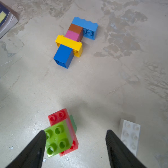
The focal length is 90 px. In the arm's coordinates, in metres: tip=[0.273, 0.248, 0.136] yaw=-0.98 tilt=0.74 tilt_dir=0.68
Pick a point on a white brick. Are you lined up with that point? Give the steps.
White brick: at (130, 135)
Spot straight below the gripper: (80, 122)
Gap right in the picture ~ 0.099 m
Gap up in the picture ~ -0.018 m
Picture right, in the arm's axes = (cos(yaw), sin(yaw)) = (cos(-0.98), sin(-0.98)) = (0.557, -0.830)
Picture up, in the arm's axes = (-sin(yaw), cos(yaw)) = (0.830, 0.557)
Move = gap right * picture right + gap up * picture up = 0.099 * (0.557, -0.830) + (-0.018) * (0.830, 0.557) = (0.040, -0.092) m
New position = tip + move = (0.273, 0.248) + (0.040, -0.092) = (0.313, 0.156) m
Length of the move = sqrt(0.040**2 + (-0.092)**2) = 0.100 m
Lined up (within 0.02 m)? 0.100 >= 0.02, so no
